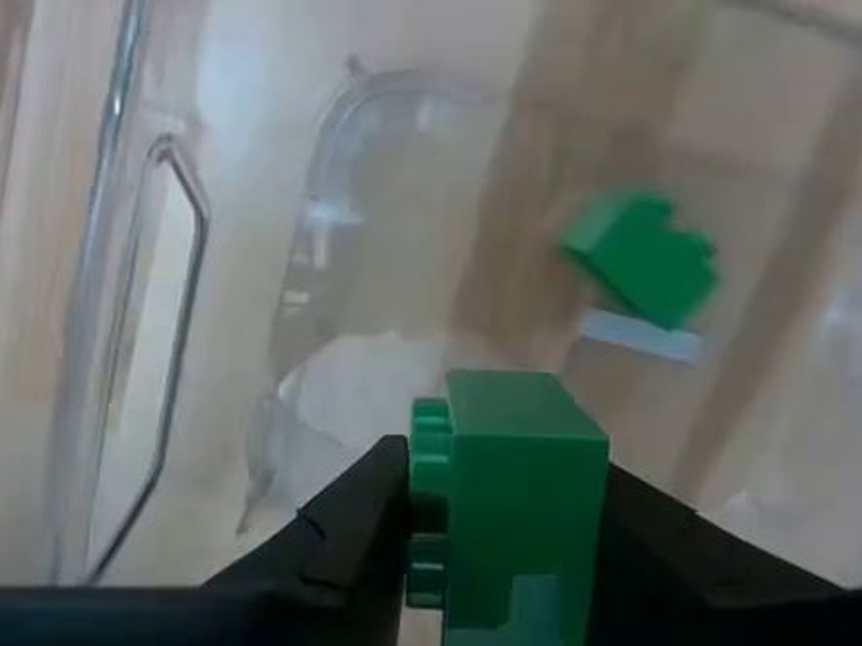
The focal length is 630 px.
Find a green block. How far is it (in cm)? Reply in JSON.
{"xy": [509, 449], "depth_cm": 7.7}
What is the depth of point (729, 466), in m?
0.220
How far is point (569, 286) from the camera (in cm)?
19.8
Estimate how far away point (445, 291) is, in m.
0.197
